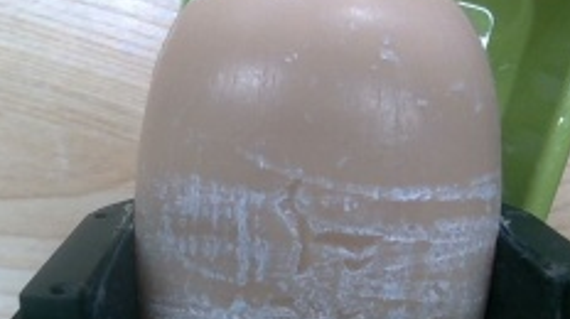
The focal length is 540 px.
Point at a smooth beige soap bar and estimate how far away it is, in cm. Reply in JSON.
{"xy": [320, 222], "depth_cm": 7.0}
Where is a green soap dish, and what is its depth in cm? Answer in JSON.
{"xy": [541, 38], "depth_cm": 13.1}
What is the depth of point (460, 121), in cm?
7.0
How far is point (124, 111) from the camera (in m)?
0.15
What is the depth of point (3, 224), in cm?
15.9
